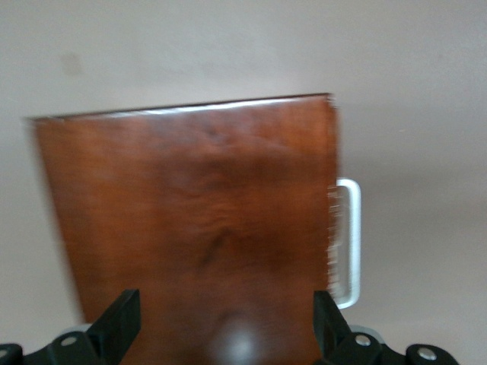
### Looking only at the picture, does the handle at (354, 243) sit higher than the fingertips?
yes

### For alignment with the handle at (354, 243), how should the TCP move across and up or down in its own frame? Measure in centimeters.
20.1 to the right, 7.0 down

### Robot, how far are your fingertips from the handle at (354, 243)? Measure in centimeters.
40.6

